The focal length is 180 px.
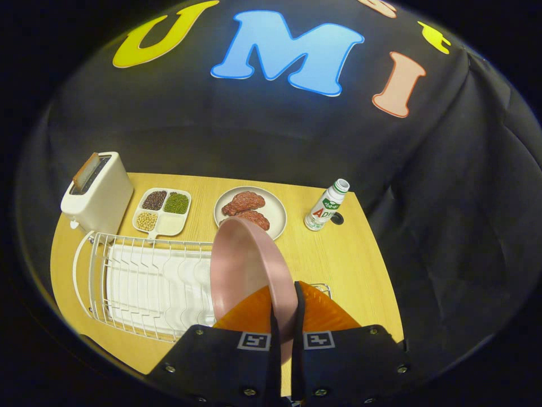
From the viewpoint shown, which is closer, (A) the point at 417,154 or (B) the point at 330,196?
(B) the point at 330,196

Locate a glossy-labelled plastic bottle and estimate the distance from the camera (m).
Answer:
[326,204], 0.449 m

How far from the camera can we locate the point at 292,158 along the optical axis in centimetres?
60.5

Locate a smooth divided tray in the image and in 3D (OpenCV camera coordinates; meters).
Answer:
(162, 212), at (-0.301, 0.024, 0.450)

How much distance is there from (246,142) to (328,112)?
0.889ft

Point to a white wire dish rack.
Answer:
(148, 282)

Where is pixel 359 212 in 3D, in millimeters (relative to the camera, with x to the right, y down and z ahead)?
(340, 39, 657)

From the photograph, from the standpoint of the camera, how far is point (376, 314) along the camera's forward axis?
36.4 cm

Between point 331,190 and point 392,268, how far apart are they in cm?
71.5

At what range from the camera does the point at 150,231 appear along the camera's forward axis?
40.2 cm

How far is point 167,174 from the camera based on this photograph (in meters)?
0.600

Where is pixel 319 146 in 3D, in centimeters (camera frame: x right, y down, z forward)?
(15.5, -21.6, 56.9)

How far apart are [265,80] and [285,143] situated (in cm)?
24.1

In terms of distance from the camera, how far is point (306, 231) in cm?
53.8

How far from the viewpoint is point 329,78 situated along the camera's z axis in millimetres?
373

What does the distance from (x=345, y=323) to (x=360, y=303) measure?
17.43 inches

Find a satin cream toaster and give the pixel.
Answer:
(97,195)

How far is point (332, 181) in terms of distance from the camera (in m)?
0.708

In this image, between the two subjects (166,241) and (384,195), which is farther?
(384,195)

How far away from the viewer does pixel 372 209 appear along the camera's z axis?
2.961ft

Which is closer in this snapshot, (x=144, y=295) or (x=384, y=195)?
(x=144, y=295)

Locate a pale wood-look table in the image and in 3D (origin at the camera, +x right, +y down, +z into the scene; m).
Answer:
(352, 265), at (0.233, 0.209, 0.474)
